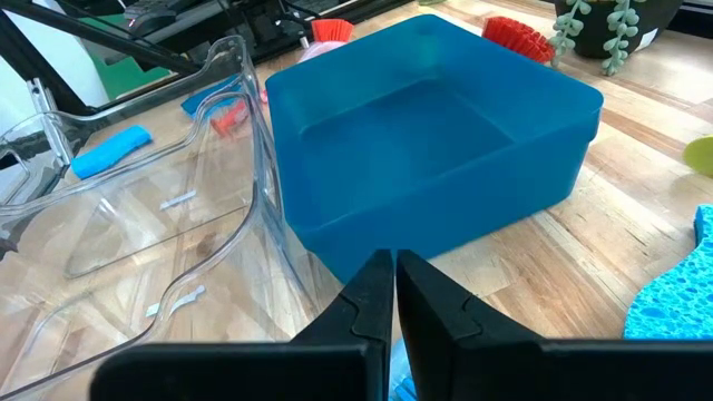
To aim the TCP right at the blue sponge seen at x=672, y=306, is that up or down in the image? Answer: down
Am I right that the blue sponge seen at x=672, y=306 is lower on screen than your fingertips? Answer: yes
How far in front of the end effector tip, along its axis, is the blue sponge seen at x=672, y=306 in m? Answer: approximately 0.040 m
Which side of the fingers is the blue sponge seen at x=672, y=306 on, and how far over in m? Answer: 0.131 m right
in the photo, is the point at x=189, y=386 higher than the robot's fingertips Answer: no
